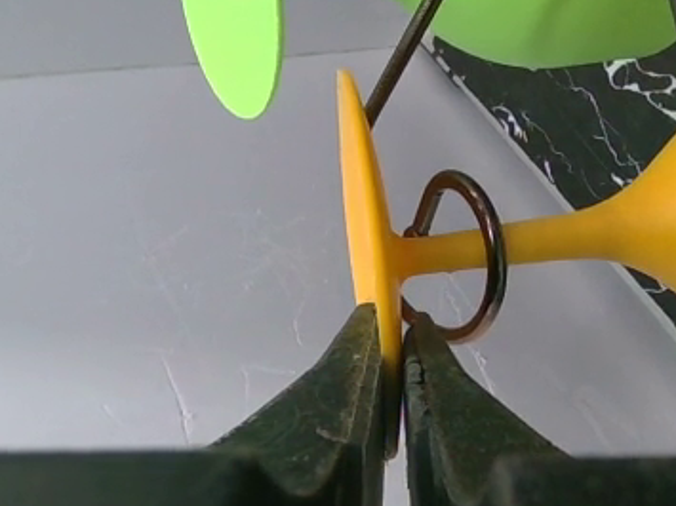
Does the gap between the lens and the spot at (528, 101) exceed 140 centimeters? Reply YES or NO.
NO
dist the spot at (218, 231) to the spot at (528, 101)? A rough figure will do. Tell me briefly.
It comes to 26 centimeters.
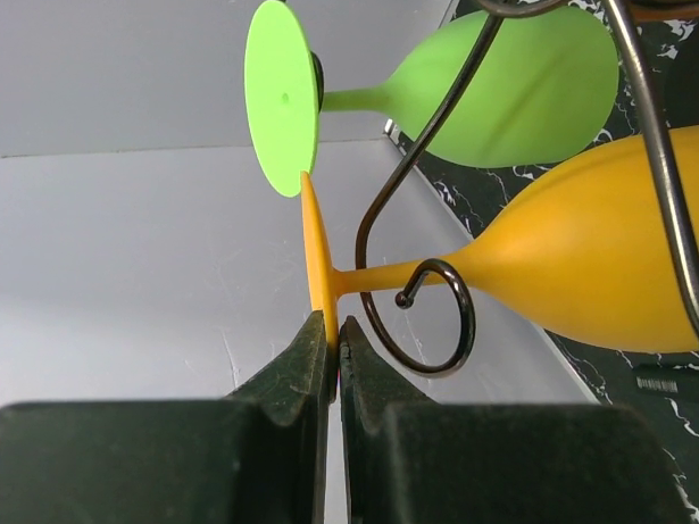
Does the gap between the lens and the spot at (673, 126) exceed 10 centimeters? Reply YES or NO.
YES
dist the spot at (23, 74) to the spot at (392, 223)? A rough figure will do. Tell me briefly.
It comes to 42 centimeters.
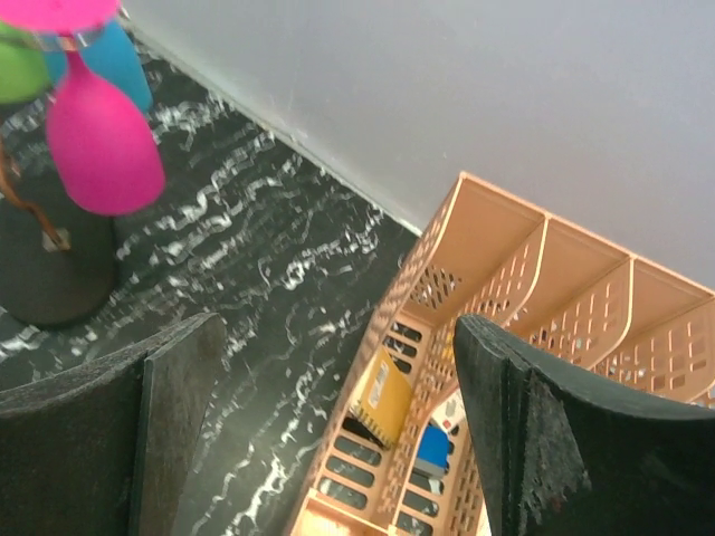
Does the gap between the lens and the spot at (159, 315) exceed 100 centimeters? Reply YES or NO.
NO
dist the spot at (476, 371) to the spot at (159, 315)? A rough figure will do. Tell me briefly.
It comes to 49 centimeters.
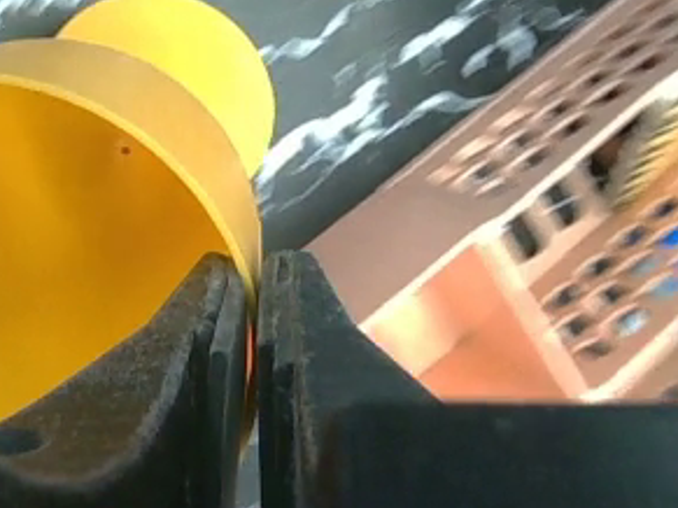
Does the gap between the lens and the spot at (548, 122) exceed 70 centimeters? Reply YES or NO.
NO
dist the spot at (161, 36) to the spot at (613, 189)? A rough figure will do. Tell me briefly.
It comes to 22 centimeters.
